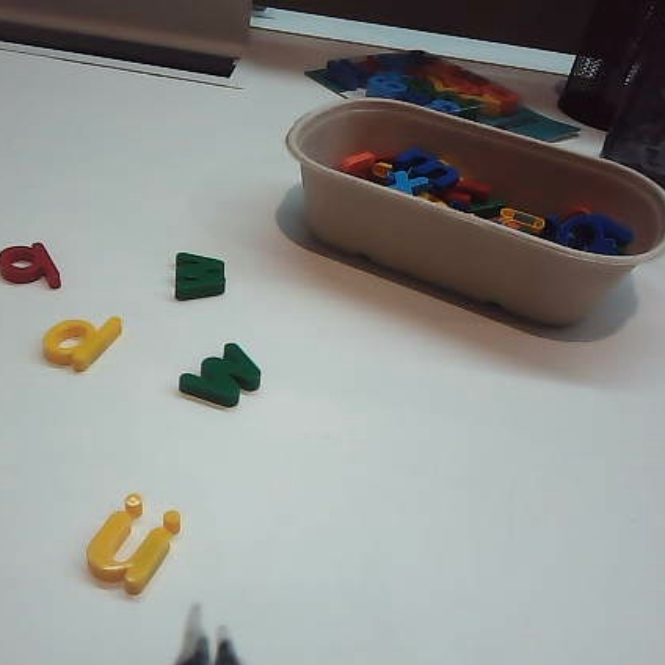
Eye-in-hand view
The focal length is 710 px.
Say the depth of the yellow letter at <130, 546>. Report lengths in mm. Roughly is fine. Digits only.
223
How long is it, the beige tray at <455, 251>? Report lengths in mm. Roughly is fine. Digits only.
155
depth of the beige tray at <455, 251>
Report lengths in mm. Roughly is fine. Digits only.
327
